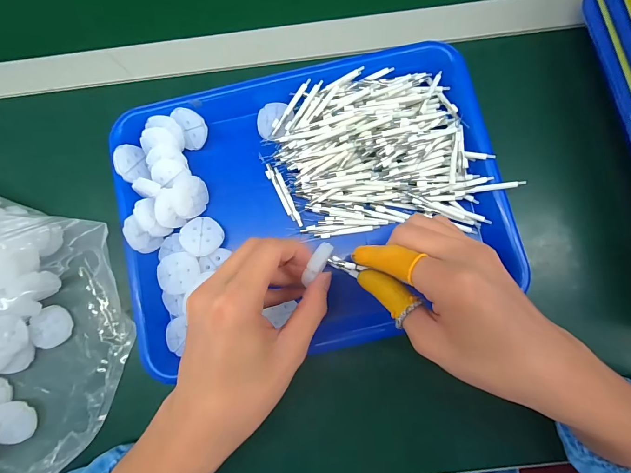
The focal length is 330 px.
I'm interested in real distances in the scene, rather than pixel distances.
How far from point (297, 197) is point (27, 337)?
274 mm

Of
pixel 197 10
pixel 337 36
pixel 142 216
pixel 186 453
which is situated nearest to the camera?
pixel 186 453

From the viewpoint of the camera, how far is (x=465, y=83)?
0.295m

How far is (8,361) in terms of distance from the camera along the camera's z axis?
29.2cm

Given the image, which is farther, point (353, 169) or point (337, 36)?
point (337, 36)

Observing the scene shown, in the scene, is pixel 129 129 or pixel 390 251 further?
pixel 129 129

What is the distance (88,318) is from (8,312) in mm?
61

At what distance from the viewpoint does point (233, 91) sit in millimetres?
301

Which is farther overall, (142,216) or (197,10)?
(197,10)

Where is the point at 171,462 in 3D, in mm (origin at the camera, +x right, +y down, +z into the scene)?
(-87, 137, 198)

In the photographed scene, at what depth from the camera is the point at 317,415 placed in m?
0.275

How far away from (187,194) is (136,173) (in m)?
0.054

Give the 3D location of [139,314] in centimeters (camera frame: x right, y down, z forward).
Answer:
(-14.8, 6.5, 27.4)

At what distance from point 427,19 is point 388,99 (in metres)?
0.125

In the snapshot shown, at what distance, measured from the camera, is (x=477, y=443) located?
11.86 inches

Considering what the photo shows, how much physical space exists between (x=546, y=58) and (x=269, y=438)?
1.449 ft

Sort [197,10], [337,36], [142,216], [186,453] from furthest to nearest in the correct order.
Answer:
[197,10]
[337,36]
[142,216]
[186,453]

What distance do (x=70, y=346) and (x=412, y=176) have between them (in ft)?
1.138

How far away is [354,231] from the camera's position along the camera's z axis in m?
0.298

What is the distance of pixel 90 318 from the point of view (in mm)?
303

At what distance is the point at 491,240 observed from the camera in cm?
29.0

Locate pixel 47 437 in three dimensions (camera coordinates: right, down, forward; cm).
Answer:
(-24.1, 18.0, 29.3)

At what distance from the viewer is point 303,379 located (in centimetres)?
28.1
